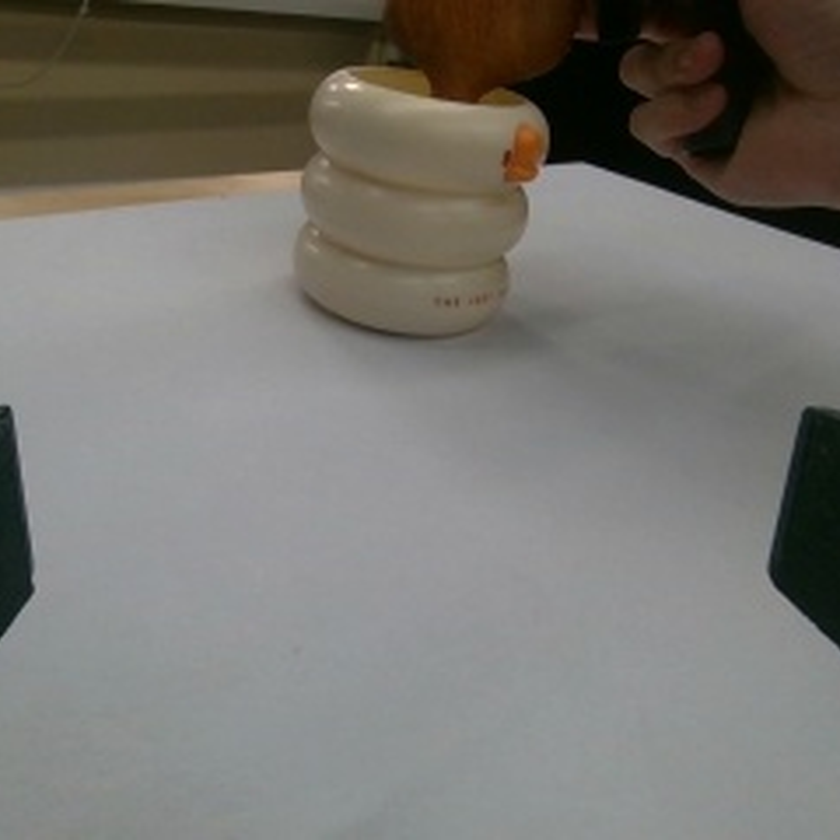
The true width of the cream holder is 9.7 centimeters.
